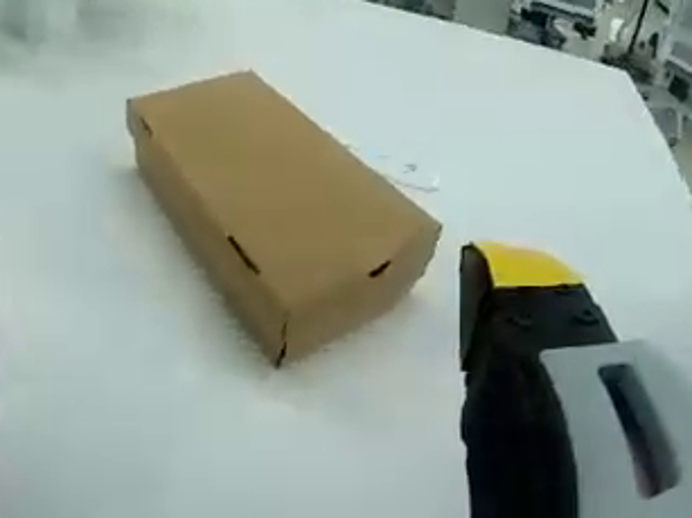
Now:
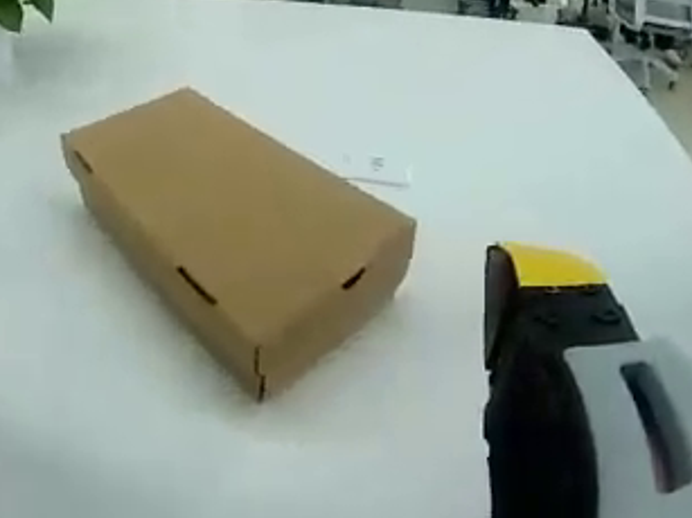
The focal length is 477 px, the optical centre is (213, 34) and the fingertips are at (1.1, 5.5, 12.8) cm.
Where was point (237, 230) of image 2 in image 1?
[285, 211]
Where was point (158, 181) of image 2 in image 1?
[218, 156]
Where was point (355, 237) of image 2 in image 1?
[384, 231]
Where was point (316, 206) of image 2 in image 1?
[354, 197]
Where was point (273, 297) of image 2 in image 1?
[310, 274]
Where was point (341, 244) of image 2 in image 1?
[372, 235]
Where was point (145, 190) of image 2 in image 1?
[204, 162]
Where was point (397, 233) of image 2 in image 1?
[421, 233]
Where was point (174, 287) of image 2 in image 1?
[220, 254]
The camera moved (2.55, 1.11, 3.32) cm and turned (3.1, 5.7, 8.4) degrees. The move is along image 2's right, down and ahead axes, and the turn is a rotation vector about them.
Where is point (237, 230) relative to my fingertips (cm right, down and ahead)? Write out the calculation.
Match in image 1: (285, 211)
Lens distortion: too large to triangulate
Depth by eye ≈ 31.6 cm
Right of the camera ≈ 1.7 cm
Down from the camera ≈ 13.9 cm
From the fingertips = (right, down, depth) - fingertips = (1.7, 13.9, 31.6) - (1.1, 5.5, 12.8) = (0.6, 8.4, 18.8) cm
Between the fingers? no
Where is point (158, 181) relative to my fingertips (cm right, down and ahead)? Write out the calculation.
Match in image 1: (218, 156)
Lens distortion: too large to triangulate
Depth by eye ≈ 37.5 cm
Right of the camera ≈ -4.5 cm
Down from the camera ≈ 12.1 cm
From the fingertips = (right, down, depth) - fingertips = (-4.5, 12.1, 37.5) - (1.1, 5.5, 12.8) = (-5.6, 6.6, 24.7) cm
Between the fingers? no
